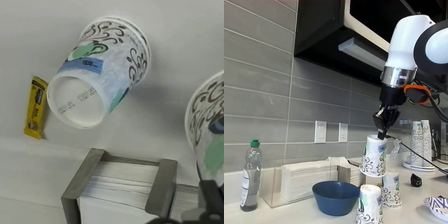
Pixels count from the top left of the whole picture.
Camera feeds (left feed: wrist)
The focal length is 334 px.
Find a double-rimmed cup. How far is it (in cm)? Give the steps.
Location: (104, 72)
Edges: (69, 54), (127, 92)
Span in the image = √((127 − 69)² + (92 − 54)²) = 69 px
Actual span ≈ 6.9 cm
Depth = focal length × actual span / span in the image = 334 × 6.9 / 69 = 33.4 cm
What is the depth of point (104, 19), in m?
0.38
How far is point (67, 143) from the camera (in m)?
0.54
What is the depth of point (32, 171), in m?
0.60
